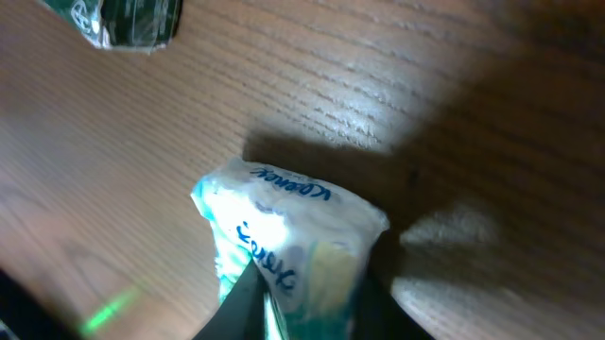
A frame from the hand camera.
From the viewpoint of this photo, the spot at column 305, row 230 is 7.3 centimetres away.
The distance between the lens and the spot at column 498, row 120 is 6.5 centimetres.
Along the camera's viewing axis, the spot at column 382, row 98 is 7.4 centimetres out.
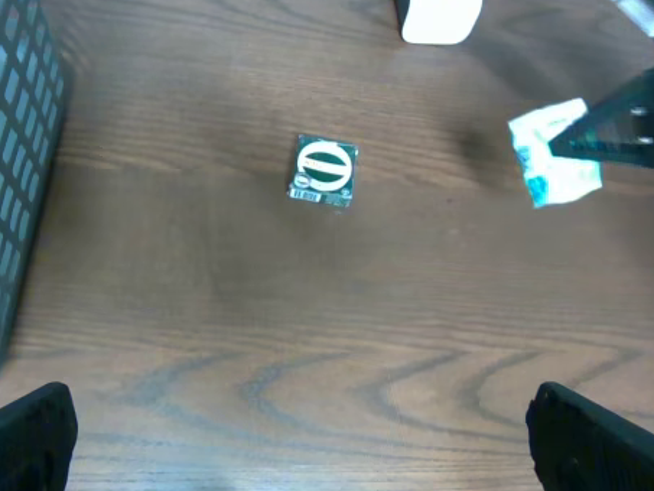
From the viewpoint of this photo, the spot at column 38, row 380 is 38.8 centimetres away.
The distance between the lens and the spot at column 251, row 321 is 44.1 centimetres.
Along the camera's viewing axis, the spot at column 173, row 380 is 41.0 centimetres out.
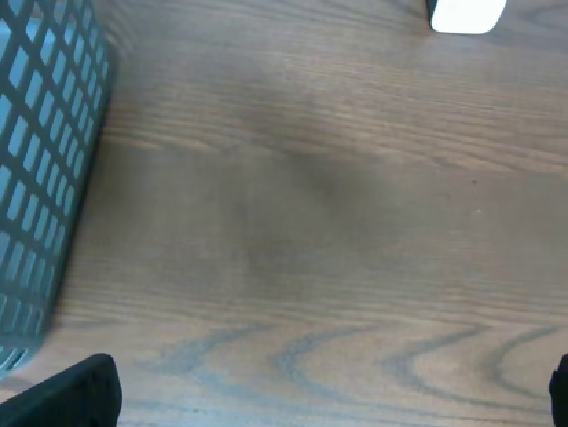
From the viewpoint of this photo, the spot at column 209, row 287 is 44.6 centimetres away.
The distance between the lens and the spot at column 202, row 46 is 54.6 centimetres.
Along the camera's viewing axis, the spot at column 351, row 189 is 48.8 centimetres out.
